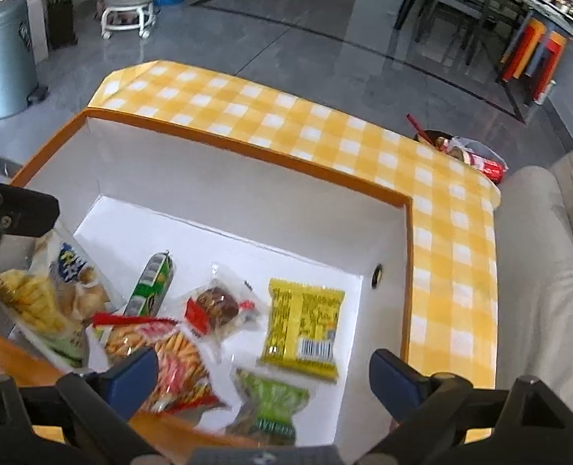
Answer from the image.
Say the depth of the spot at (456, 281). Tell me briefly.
Around 406 mm.
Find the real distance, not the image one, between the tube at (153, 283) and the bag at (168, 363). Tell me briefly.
Roughly 90 mm.
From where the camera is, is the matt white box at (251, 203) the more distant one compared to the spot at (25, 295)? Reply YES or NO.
YES
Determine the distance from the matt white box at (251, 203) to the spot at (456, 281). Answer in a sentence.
That's roughly 246 mm.
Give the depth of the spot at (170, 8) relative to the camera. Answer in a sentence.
I'd estimate 1930 mm.
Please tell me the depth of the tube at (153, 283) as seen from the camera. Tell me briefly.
About 304 mm.
